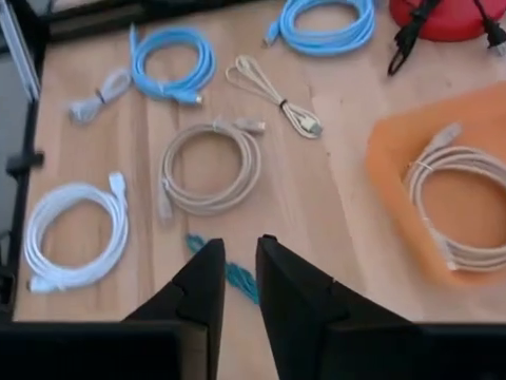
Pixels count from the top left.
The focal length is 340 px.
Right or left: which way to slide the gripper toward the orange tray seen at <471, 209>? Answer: right
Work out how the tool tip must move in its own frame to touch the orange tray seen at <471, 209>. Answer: 287 mm right, 96 mm down, 254 mm forward
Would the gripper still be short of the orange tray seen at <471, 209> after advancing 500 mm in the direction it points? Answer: No
